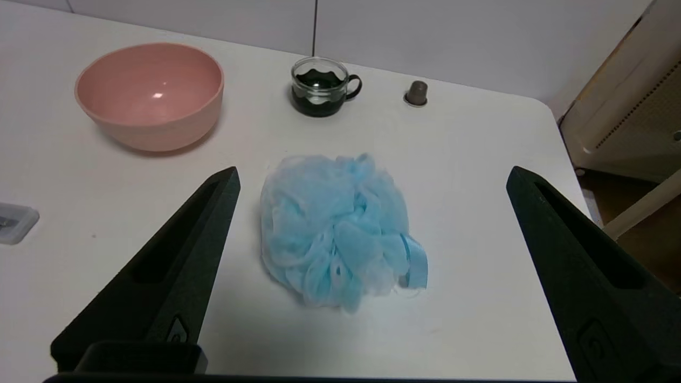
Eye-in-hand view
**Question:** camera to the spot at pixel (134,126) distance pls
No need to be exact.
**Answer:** 0.34 m.

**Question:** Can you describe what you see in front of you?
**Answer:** I'm looking down at a white table with several items on it, and the two dark fingers of my gripper are on either side of the view. A fluffy mesh bath pouf sits between them, with a bowl, a small cup and a little dark cylindrical object further back. There is a pale wall behind the table.

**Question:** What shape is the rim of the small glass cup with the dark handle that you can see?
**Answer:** Round.

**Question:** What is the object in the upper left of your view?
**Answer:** It is a pink bowl.

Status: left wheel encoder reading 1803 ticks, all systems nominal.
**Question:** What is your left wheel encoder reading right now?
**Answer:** My left wheel encoder reads 1803 ticks.

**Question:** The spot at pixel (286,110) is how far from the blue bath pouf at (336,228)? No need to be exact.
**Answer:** 0.27 m.

